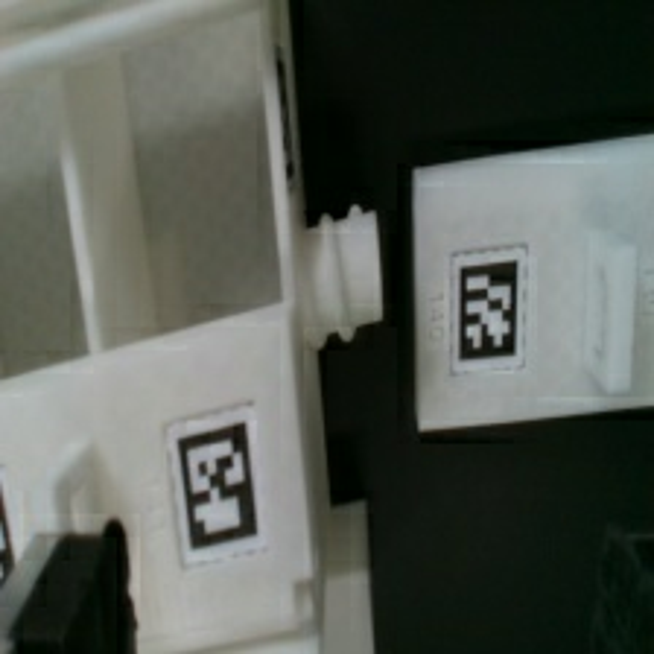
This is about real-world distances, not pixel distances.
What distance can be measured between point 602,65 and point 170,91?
15.6 centimetres

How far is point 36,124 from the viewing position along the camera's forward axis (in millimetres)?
174

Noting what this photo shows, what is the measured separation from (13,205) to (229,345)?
0.112 metres

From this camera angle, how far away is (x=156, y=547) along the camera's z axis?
13.6cm

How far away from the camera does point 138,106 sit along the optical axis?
0.562 feet

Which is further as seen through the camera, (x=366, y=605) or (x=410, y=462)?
(x=410, y=462)

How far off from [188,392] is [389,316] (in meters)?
0.083

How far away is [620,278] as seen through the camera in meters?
0.146

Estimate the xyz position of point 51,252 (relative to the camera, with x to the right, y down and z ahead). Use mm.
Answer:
(-109, -15, 181)

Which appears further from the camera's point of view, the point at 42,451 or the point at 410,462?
the point at 410,462

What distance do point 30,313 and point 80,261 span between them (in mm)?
64

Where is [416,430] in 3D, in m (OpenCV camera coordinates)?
(0.034, 0.025, 0.188)

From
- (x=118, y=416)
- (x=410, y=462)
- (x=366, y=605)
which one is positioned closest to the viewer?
(x=118, y=416)

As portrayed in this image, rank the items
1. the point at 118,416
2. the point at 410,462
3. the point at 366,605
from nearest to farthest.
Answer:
the point at 118,416 → the point at 366,605 → the point at 410,462

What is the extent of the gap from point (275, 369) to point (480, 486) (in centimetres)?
10.5

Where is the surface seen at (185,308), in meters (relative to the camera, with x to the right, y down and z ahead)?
(-0.058, -0.003, 0.181)

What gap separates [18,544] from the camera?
0.138m

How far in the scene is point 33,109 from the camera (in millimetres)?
173

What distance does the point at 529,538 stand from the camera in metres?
0.193

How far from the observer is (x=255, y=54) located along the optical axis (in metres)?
0.167

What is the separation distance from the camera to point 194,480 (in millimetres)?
132

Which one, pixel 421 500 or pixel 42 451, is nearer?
pixel 42 451

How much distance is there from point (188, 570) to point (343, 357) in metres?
0.075
